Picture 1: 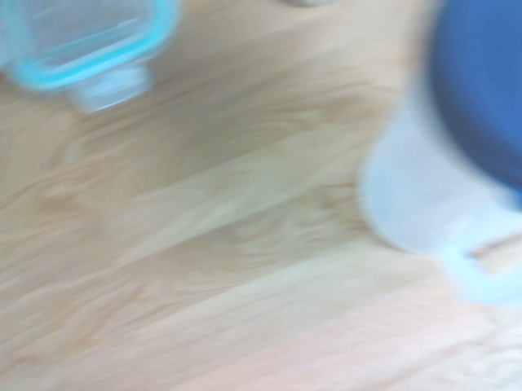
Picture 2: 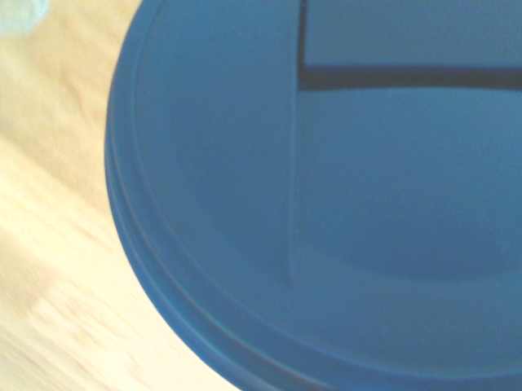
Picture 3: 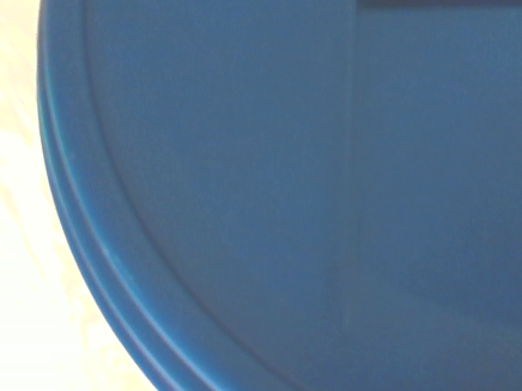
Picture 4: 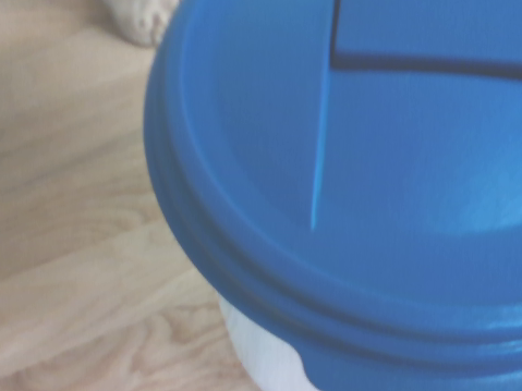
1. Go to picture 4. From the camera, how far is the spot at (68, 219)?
It's about 38.0 centimetres away.
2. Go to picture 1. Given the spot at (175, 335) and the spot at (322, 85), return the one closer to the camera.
The spot at (175, 335), by the look of it.
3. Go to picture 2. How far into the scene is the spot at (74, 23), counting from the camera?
40.0 centimetres.
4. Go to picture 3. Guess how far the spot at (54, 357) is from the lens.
It's roughly 55.1 centimetres from the lens.
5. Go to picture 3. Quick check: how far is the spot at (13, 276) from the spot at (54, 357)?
It's about 10.4 centimetres.
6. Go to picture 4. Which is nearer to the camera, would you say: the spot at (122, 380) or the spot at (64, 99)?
The spot at (122, 380), by the look of it.
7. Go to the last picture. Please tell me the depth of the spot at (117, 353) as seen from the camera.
Depth: 34.7 centimetres.
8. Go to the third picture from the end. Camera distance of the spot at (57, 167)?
It's 40.2 centimetres away.
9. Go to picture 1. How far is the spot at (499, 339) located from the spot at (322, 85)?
Looks like 25.2 centimetres.
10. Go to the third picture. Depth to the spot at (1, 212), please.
I'd say 42.9 centimetres.
